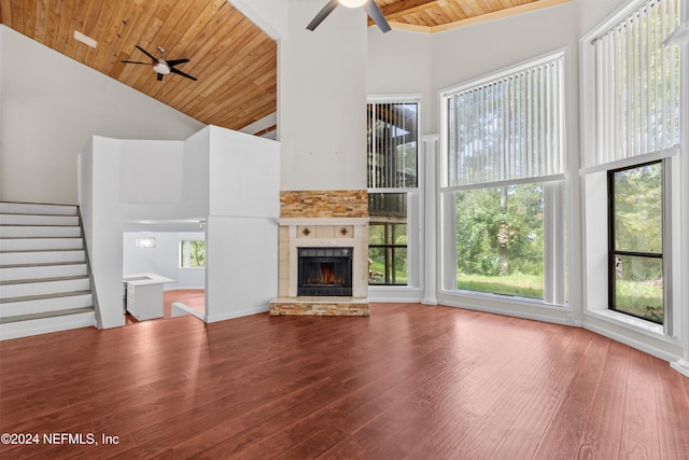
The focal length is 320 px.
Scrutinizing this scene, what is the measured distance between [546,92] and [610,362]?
345 cm

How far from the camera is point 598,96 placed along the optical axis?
395 cm

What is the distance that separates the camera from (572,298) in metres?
4.14

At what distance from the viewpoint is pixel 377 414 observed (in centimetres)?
206

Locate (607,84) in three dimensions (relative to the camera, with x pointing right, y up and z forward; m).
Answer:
(3.16, 1.74, 3.83)

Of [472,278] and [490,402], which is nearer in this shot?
[490,402]

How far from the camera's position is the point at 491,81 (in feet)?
16.0

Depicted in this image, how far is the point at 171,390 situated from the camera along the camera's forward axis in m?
2.36

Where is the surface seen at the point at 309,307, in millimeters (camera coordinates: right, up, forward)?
(-503, -1114, 4590)

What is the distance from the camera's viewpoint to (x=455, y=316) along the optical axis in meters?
4.60

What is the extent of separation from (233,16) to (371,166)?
10.0ft

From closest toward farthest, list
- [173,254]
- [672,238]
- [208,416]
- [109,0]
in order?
1. [208,416]
2. [672,238]
3. [109,0]
4. [173,254]

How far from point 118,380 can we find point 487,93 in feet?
18.7

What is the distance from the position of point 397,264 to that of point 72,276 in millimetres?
4776

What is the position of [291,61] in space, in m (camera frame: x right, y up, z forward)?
(-0.83, 2.62, 4.98)

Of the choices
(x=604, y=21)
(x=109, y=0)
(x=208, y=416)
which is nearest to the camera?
(x=208, y=416)

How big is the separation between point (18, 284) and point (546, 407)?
5.61 meters

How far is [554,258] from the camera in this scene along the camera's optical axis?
4320 mm

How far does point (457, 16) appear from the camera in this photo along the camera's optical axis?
16.5 feet

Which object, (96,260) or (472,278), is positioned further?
(472,278)

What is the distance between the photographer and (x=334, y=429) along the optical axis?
1905 mm

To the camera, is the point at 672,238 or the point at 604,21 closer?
the point at 672,238

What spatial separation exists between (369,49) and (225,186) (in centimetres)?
348
